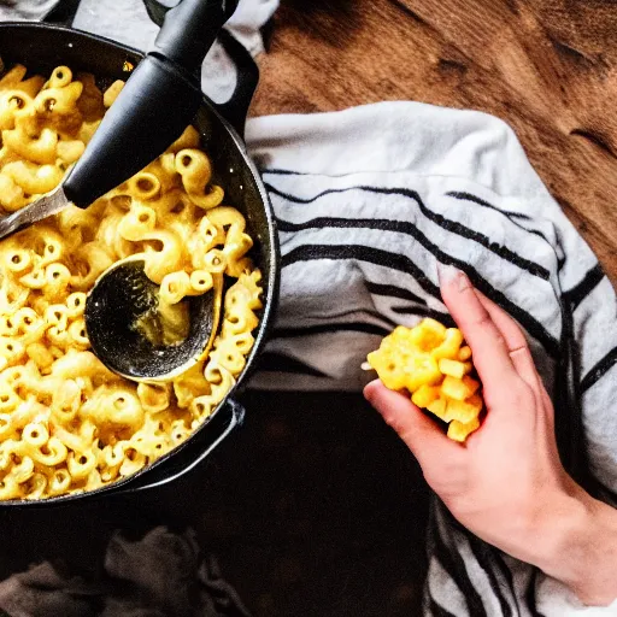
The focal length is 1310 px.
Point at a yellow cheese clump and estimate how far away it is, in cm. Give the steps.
Pixel: (433, 372)
Opposite edges: (393, 331), (479, 427)
Apparent size = sqrt((479 - 393)^2 + (427 - 331)^2) = 129 px
Actual size ≈ 7.5 cm
Distance = focal length * actual size / apparent size = 1310 * 7.5 / 129 = 76.2 cm
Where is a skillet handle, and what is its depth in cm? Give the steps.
Pixel: (198, 453)
Opposite edges: (131, 492), (244, 409)
Apparent size = sqrt((244 - 131)^2 + (492 - 409)^2) = 140 px
Actual size ≈ 7.7 cm
Distance = focal length * actual size / apparent size = 1310 * 7.7 / 140 = 72.0 cm
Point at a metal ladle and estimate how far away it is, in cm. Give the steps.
Pixel: (131, 338)
Opposite edges: (86, 304), (211, 346)
Apparent size = sqrt((211 - 86)^2 + (346 - 304)^2) = 132 px
Actual size ≈ 7.7 cm
Distance = focal length * actual size / apparent size = 1310 * 7.7 / 132 = 76.4 cm
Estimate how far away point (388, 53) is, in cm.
80.0
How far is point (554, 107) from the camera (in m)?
0.79
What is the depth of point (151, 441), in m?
0.74
